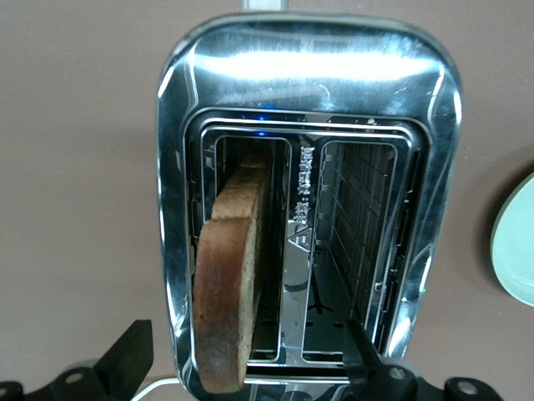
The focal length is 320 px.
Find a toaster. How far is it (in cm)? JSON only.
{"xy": [351, 99], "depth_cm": 14.5}
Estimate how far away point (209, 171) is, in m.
0.160
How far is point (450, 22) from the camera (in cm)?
29.6
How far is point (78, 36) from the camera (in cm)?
30.1
